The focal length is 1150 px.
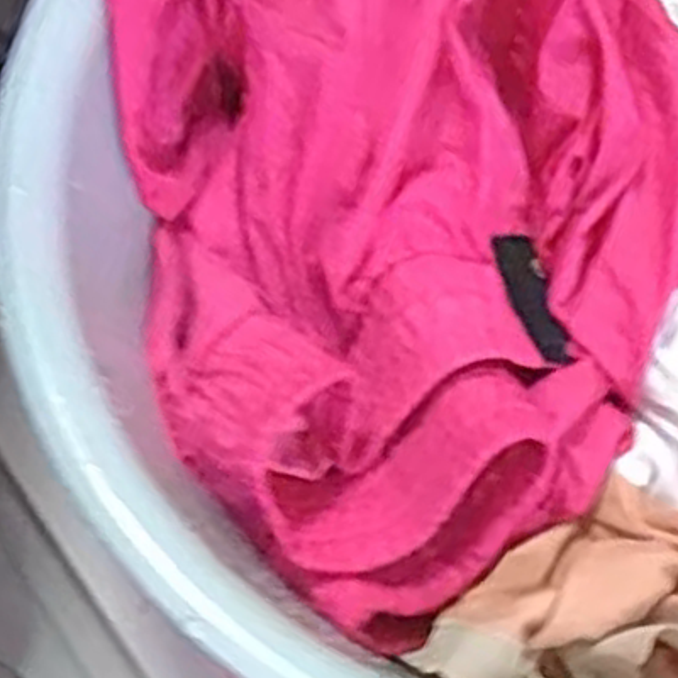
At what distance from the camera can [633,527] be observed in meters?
0.368

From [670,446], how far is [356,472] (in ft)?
0.349

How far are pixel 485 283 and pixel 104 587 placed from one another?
0.193 meters

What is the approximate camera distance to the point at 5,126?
1.185 ft

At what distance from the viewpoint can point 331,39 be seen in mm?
392

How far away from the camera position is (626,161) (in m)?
0.383

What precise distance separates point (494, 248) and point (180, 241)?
0.109 m

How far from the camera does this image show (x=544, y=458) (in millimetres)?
353

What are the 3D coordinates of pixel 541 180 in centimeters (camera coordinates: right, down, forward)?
(6.9, -5.4, 39.6)

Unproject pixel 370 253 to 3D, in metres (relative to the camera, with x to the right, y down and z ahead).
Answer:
(0.011, -0.028, 0.392)

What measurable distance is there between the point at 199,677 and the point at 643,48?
27.7 cm

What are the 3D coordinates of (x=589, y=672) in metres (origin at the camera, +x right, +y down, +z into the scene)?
(0.077, 0.103, 0.343)

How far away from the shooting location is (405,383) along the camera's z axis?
370 mm

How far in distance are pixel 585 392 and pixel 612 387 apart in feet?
0.042

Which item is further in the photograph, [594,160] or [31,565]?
[31,565]

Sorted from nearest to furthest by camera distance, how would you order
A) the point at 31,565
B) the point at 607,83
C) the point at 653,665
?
1. the point at 653,665
2. the point at 607,83
3. the point at 31,565

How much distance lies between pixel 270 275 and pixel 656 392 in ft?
0.464

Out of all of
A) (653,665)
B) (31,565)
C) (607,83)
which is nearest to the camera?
(653,665)

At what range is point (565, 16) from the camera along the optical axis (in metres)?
0.372

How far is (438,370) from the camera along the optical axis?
0.361 m

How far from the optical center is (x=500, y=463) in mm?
362

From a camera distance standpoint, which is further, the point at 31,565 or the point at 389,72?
the point at 31,565
